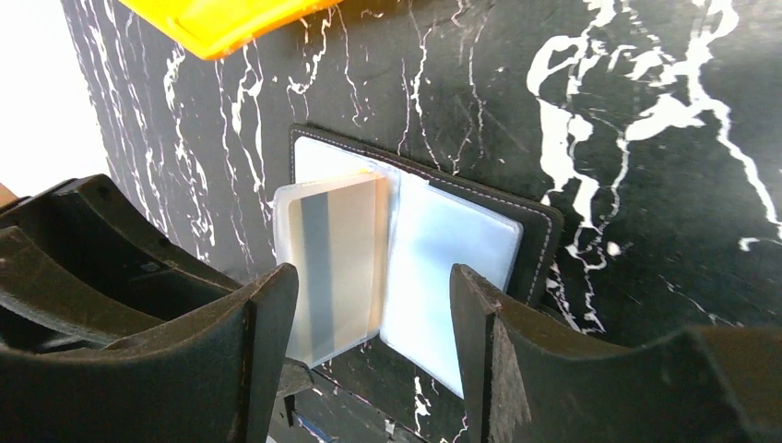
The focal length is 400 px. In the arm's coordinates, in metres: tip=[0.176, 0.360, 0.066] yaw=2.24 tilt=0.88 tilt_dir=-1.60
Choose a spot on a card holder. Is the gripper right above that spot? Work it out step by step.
Card holder: pixel (457, 221)
Going straight down, the gripper lands at: (436, 241)
Offset right in the picture ~ 0.011 m
Offset up in the picture ~ 0.012 m
Picture right, in the arm's axes = (cos(yaw), sin(yaw)) = (cos(2.24), sin(2.24)) = (-0.620, 0.784)
Picture up, in the arm's axes = (-sin(yaw), cos(yaw)) = (-0.784, -0.620)
Move = offset right * picture right + offset up * picture up = 0.011 * (-0.620, 0.784) + 0.012 * (-0.784, -0.620) = (-0.016, 0.001) m
New position = tip + move = (0.176, 0.360) + (-0.016, 0.001) = (0.160, 0.361) m
Length of the move = sqrt((-0.016)**2 + 0.001**2) = 0.016 m
Lined up (within 0.02 m)? 0.016 < 0.02, so yes
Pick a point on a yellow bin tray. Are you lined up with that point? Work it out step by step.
Yellow bin tray: pixel (213, 27)
Going straight down, the gripper lands at: (436, 241)
Offset right in the picture ~ -0.118 m
Offset up in the picture ~ 0.093 m
Picture right, in the arm's axes = (cos(yaw), sin(yaw)) = (cos(2.24), sin(2.24)) = (-0.620, 0.784)
Picture up, in the arm's axes = (-sin(yaw), cos(yaw)) = (-0.784, -0.620)
Move = offset right * picture right + offset up * picture up = -0.118 * (-0.620, 0.784) + 0.093 * (-0.784, -0.620) = (0.000, -0.150) m
New position = tip + move = (0.176, 0.360) + (0.000, -0.150) = (0.176, 0.210) m
Length of the move = sqrt(0.000**2 + (-0.150)**2) = 0.150 m
Lined up (within 0.02 m)? 0.150 >= 0.02, so no
